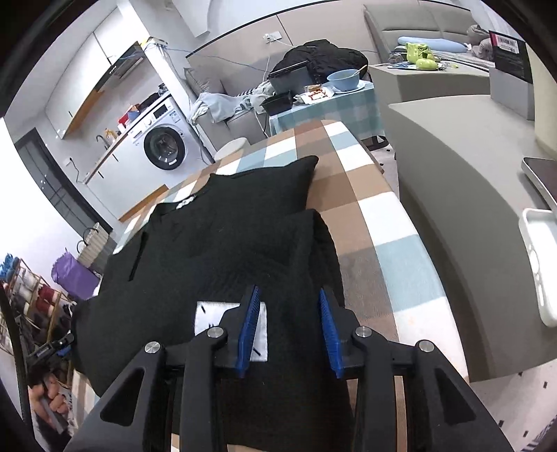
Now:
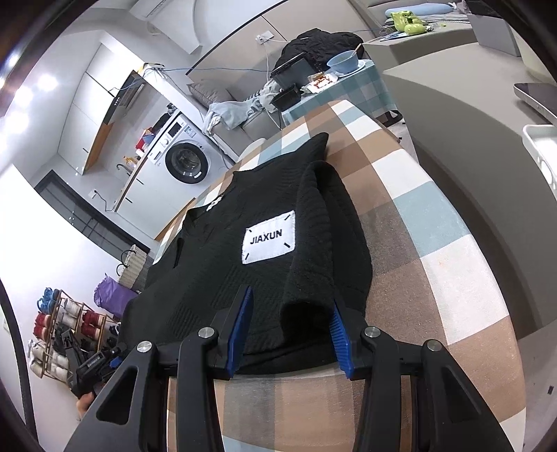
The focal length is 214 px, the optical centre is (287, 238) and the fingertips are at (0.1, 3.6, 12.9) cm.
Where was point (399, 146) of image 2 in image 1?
[389, 187]
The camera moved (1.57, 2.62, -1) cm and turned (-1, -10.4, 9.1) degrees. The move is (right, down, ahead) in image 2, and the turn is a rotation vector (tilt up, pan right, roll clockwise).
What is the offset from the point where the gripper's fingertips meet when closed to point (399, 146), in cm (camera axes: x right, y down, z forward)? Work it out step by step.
In image 1: (389, 187)
Lens distortion: too large to triangulate
Depth ~ 22.2 cm
Right of the camera ~ 14.1 cm
Down from the camera ~ -11.6 cm
From the fingertips = (right, down, depth) - fingertips = (14.1, -11.6, 22.2) - (0.1, 3.6, 12.9) = (14.0, -15.2, 9.3) cm
Between the fingers? no
